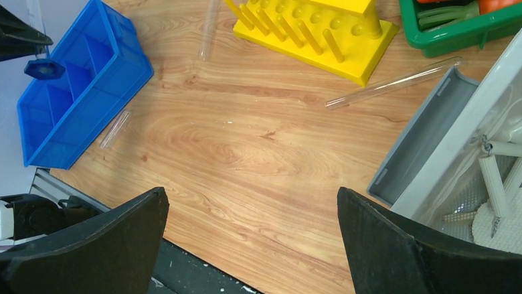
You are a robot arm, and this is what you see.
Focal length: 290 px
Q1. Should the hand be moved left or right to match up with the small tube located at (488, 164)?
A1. Right, that's it.

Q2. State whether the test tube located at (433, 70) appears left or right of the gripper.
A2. Right, I think.

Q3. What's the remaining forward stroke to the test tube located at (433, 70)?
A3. About 0.189 m along the axis.

